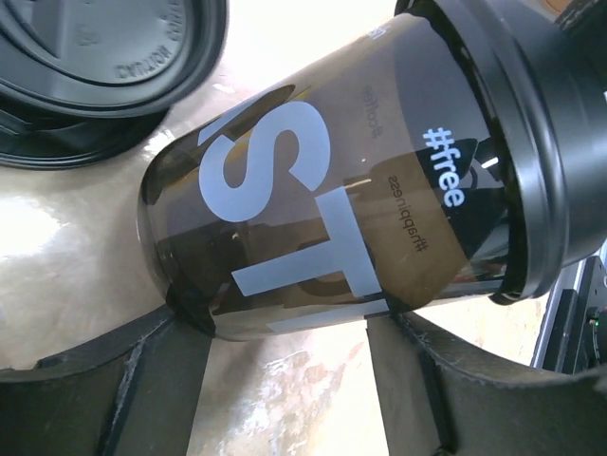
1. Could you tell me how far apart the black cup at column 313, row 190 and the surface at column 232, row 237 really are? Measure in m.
Approximately 0.024 metres.
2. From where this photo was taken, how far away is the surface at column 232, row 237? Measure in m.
Close to 0.089 metres.
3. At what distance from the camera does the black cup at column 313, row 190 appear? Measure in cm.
Depth: 8.0 centimetres.
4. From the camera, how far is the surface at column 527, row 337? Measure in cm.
Depth: 32.9 centimetres.
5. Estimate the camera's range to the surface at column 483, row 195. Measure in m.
I'd estimate 0.071 metres.
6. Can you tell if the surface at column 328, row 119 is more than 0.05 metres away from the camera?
Yes.
